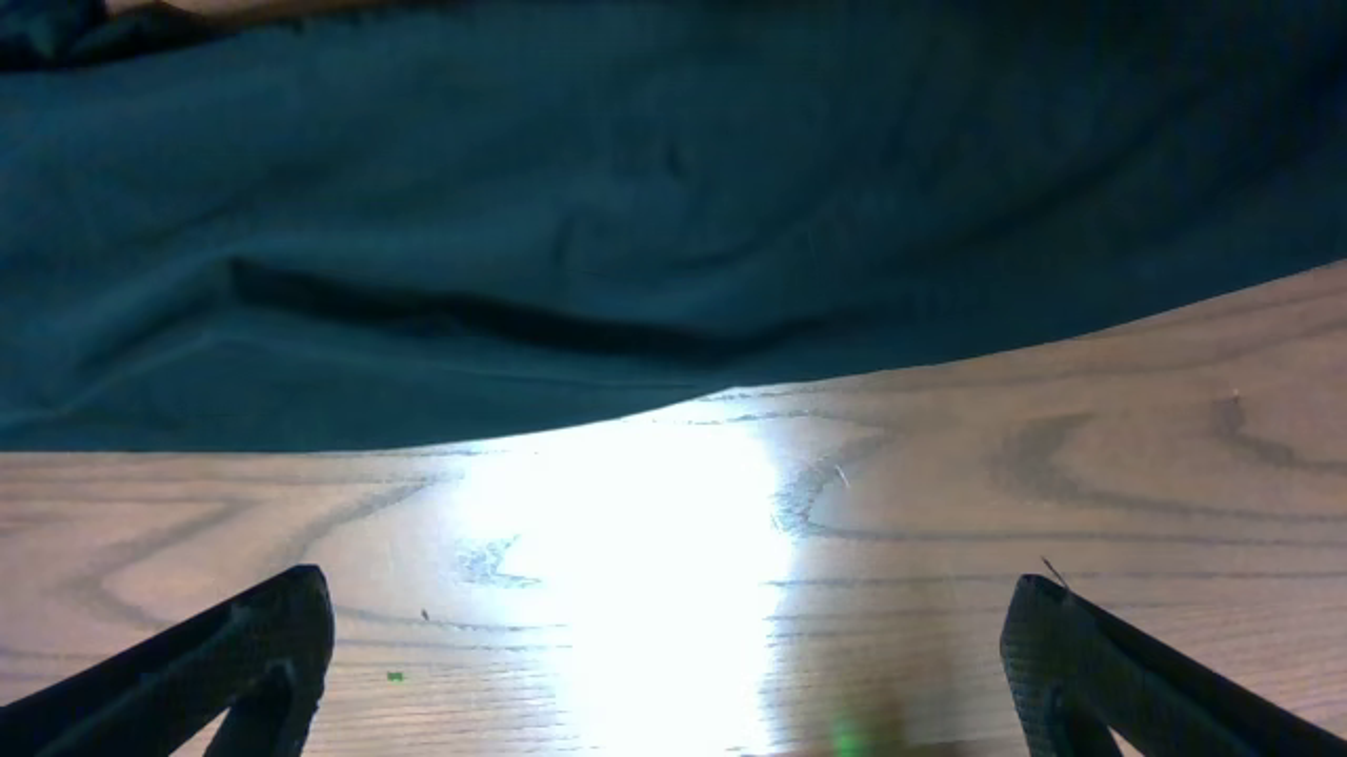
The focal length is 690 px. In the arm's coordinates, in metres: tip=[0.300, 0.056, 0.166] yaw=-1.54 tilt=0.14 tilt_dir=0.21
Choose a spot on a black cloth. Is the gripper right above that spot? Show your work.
Black cloth: pixel (413, 223)
Going straight down, the gripper lands at: (682, 336)
Error right in the image ≈ -0.100 m
Error up in the image ≈ 0.042 m
Image right, in the arm's axes = (cos(yaw), sin(yaw)) = (cos(-1.54), sin(-1.54)) = (0.031, -1.000)
Image up, in the arm's axes = (-sin(yaw), cos(yaw)) = (1.000, 0.031)
Move = error right × image right + error up × image up = -0.100 × (0.031, -1.000) + 0.042 × (1.000, 0.031) = (0.039, 0.101) m
New position = tip + move = (0.300, 0.056) + (0.039, 0.101) = (0.339, 0.157) m
Distance to move = √(0.039² + 0.101²) = 0.108 m
Lined up (within 0.02 m)? 0.108 ≥ 0.02, so no
